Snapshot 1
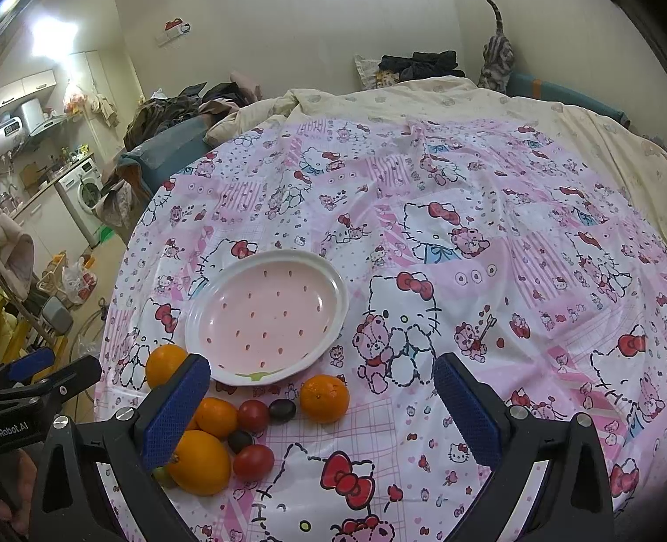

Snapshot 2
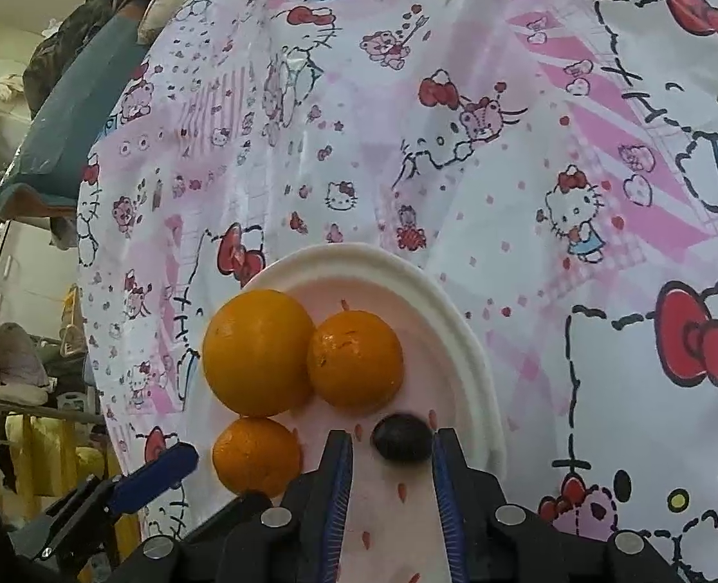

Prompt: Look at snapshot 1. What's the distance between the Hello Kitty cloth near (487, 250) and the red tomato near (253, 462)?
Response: 34.4 centimetres.

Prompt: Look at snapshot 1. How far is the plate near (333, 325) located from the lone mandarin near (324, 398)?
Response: 8.5 centimetres.

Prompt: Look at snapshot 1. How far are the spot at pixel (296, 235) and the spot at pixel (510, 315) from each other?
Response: 30.7 centimetres.

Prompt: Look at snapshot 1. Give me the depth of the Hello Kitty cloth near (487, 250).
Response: 30.5 centimetres.

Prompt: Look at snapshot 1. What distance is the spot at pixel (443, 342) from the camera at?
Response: 25.0 centimetres.

